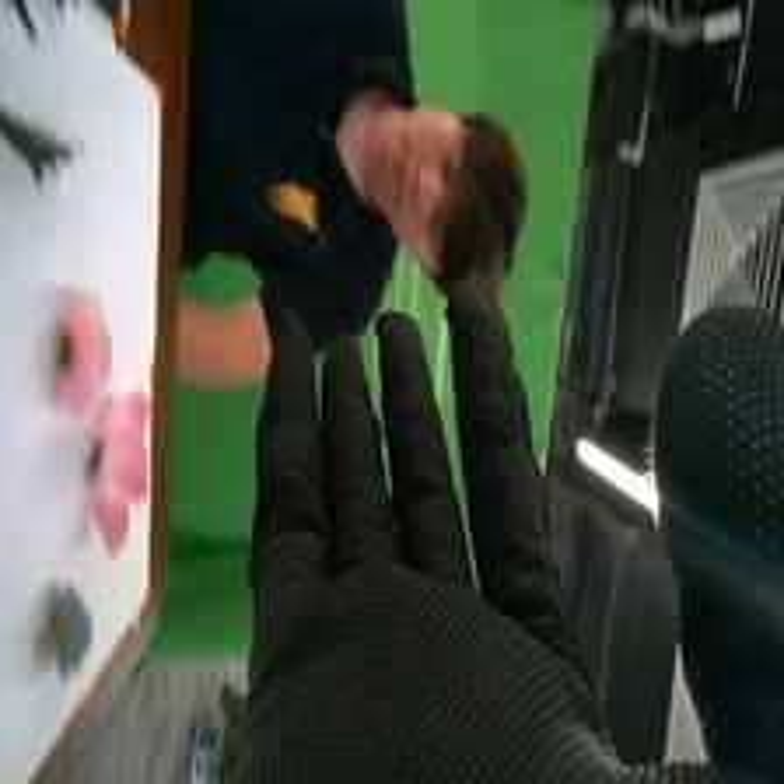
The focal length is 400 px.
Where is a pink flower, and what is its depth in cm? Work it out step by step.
Location: (117, 463)
Opposite edges: (92, 472), (144, 475)
Apparent span = sqrt((144 - 92)^2 + (475 - 472)^2) = 52 px
True span ≈ 3.9 cm
Depth = focal length * true span / apparent span = 400 * 3.9 / 52 = 30.0 cm
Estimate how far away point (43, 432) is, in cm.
25.6
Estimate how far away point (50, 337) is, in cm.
25.6
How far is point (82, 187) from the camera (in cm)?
27.5
